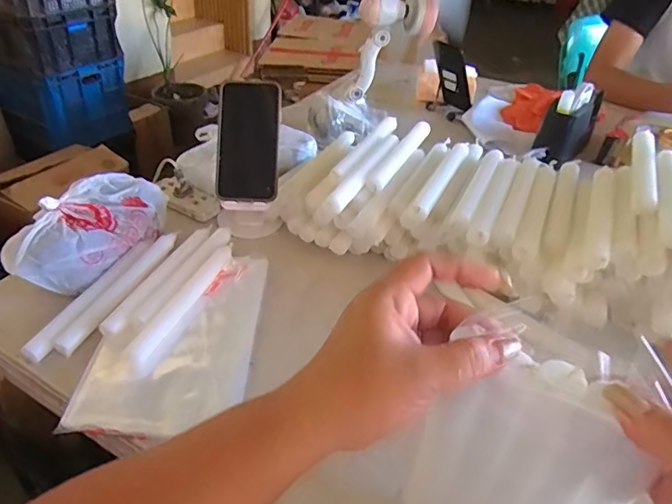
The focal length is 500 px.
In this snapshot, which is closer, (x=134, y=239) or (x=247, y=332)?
(x=247, y=332)

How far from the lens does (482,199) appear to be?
0.581 m

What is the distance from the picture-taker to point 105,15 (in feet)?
6.098

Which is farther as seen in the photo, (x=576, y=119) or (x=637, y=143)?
(x=576, y=119)

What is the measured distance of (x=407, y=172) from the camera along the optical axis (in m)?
0.661

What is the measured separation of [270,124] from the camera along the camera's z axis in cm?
64.9

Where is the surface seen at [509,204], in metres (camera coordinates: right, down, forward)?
(0.194, -0.055, 0.578)

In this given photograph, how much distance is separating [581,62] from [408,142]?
3.567 feet

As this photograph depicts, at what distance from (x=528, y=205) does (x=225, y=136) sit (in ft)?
1.260

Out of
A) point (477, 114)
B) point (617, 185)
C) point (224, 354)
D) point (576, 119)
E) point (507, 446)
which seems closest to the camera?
point (507, 446)

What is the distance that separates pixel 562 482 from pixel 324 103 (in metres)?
0.762

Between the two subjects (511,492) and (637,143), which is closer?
(511,492)

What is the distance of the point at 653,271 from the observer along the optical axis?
1.615ft

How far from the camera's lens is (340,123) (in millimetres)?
936

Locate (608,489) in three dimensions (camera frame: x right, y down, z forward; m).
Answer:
(0.143, 0.126, 0.279)

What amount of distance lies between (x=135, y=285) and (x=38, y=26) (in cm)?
158.1

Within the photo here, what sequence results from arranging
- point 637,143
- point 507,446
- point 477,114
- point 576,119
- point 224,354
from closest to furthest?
point 507,446
point 224,354
point 637,143
point 576,119
point 477,114

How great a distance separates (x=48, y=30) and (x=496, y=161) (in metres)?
1.723

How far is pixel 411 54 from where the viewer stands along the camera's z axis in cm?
91.7

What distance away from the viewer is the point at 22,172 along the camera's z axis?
145.6cm

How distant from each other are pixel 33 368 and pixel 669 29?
5.086 feet

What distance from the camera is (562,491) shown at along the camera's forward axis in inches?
11.79

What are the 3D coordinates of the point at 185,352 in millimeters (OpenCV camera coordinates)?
(-153, 102, 495)
